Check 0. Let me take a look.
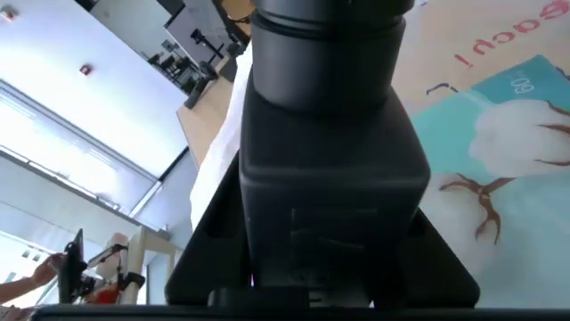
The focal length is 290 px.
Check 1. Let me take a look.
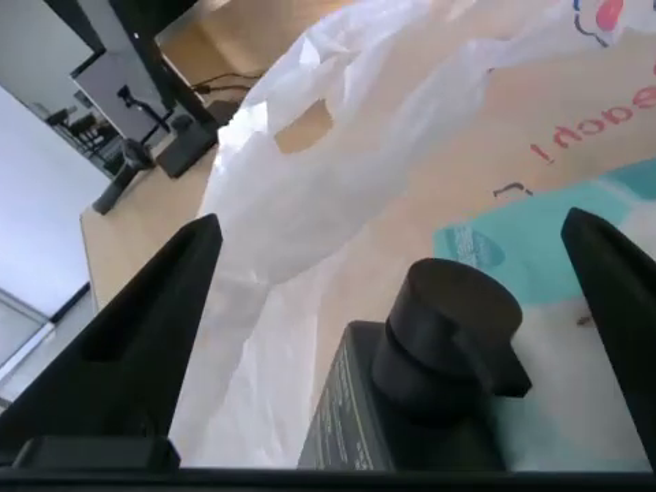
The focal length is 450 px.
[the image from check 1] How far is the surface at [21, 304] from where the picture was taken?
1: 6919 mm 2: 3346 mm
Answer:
2: 3346 mm
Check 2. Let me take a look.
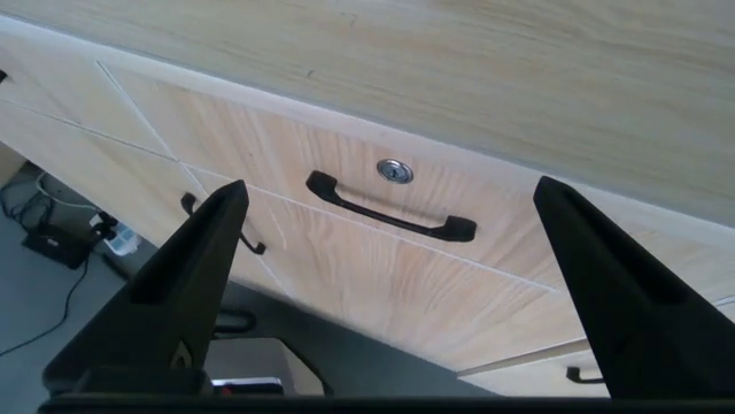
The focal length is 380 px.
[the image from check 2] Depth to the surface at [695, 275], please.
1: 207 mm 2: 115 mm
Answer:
1: 207 mm
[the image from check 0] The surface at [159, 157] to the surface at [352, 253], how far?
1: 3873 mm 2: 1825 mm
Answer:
1: 3873 mm
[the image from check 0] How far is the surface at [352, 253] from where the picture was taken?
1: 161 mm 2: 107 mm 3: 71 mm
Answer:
3: 71 mm
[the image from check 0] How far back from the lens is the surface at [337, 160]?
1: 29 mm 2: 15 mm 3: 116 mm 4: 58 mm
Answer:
4: 58 mm
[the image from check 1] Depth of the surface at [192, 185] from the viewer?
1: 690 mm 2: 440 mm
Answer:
1: 690 mm
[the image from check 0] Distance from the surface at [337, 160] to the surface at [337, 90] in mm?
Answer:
15 mm
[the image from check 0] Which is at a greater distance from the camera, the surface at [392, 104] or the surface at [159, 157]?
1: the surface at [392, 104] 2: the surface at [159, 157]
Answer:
2: the surface at [159, 157]
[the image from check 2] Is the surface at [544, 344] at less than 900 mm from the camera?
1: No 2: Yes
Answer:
2: Yes
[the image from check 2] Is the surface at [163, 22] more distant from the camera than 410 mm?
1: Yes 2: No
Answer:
2: No
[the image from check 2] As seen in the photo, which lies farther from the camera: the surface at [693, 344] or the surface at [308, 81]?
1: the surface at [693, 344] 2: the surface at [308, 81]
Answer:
2: the surface at [308, 81]
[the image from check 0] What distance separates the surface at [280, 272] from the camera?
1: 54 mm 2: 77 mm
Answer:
2: 77 mm
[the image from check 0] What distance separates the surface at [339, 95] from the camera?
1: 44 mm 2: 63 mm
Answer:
2: 63 mm
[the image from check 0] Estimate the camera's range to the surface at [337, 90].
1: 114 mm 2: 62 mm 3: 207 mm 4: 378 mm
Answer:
2: 62 mm
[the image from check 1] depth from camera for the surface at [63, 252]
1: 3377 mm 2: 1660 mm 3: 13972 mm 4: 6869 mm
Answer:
1: 3377 mm
